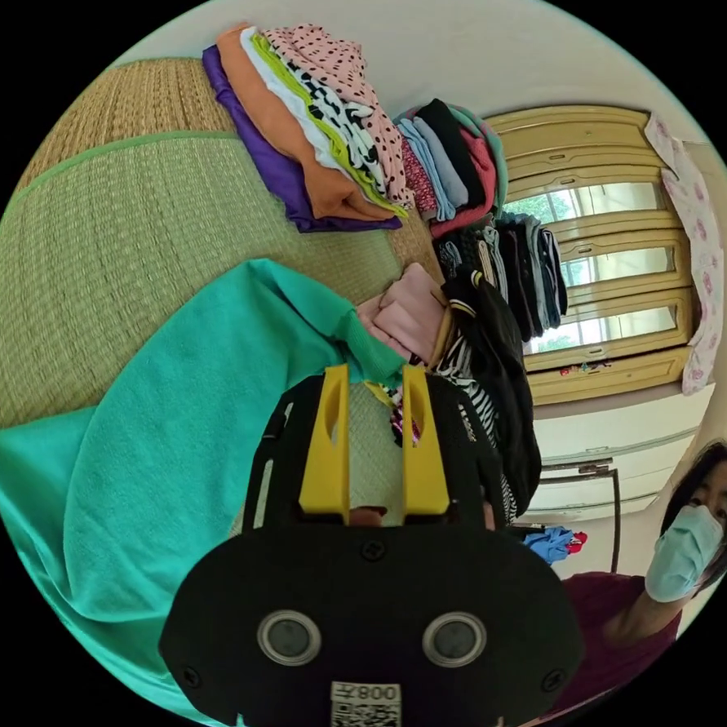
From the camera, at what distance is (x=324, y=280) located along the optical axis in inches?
13.75

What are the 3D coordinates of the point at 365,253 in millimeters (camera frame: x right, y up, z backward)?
(4, 239, -467)

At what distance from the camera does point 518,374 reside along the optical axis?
277mm

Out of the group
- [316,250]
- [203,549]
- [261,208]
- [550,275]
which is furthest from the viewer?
[550,275]

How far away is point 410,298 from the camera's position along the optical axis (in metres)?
0.430

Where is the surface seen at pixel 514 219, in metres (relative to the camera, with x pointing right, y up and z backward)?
(0.664, 0.655, -0.774)

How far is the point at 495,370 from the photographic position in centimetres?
26.8

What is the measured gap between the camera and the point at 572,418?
155.1 centimetres

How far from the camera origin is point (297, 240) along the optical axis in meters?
0.313

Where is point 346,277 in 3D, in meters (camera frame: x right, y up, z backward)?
(-0.031, 0.156, -0.398)

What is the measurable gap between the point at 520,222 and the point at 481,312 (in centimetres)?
85.1

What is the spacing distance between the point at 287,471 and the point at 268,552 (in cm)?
2.9

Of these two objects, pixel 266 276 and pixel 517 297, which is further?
pixel 517 297

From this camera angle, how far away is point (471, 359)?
0.278 meters

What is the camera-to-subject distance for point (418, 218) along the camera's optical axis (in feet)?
2.822

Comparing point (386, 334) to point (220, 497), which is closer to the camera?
point (220, 497)

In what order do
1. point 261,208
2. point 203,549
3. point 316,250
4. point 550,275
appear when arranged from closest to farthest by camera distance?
point 203,549 → point 261,208 → point 316,250 → point 550,275

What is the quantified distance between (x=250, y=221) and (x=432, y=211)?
2.841 feet

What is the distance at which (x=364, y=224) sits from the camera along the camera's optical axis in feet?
1.403

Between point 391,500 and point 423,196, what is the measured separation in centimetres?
108.0

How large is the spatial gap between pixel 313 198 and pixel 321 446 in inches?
13.47

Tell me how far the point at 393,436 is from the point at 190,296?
368 millimetres

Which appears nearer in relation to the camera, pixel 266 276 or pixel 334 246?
pixel 266 276
